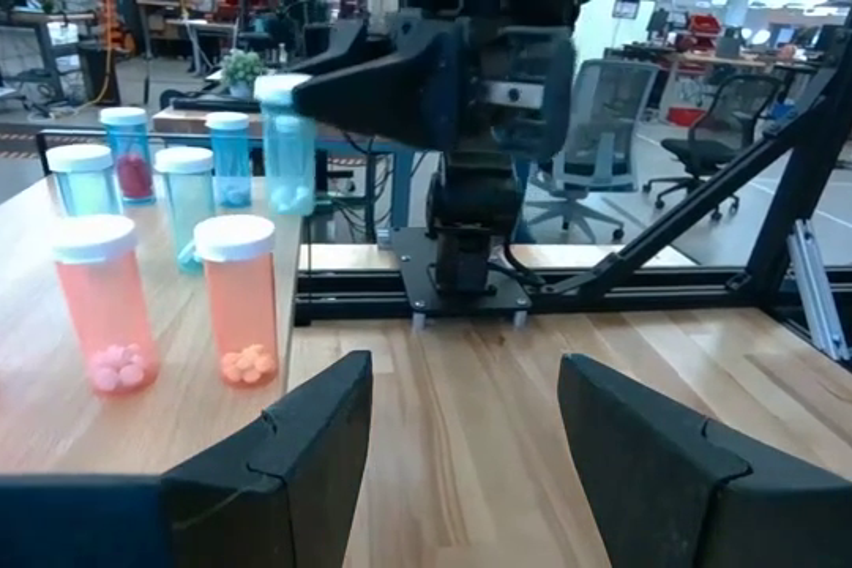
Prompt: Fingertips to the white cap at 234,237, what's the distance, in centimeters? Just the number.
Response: 10.0

